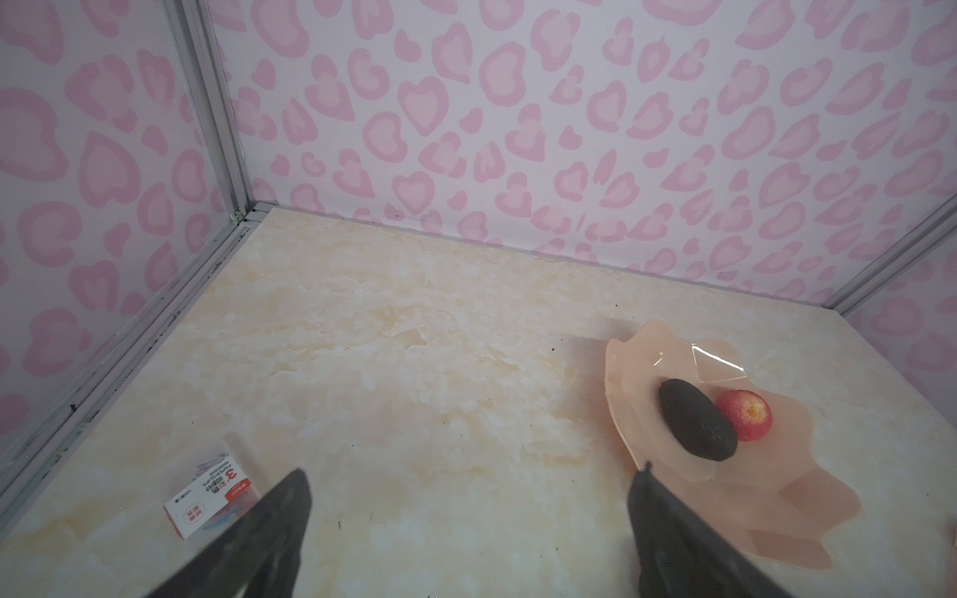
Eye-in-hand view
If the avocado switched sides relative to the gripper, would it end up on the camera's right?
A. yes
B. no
B
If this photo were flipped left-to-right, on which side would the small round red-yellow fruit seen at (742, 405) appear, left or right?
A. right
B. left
B
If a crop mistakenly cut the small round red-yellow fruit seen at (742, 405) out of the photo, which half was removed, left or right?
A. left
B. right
B
